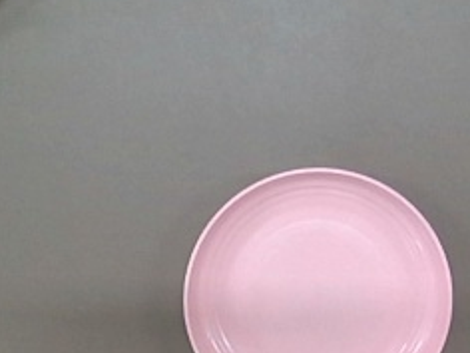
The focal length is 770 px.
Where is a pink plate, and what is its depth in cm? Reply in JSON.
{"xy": [315, 302], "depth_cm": 58.7}
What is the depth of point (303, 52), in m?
0.559
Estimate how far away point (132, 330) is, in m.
0.597
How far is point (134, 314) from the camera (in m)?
0.594
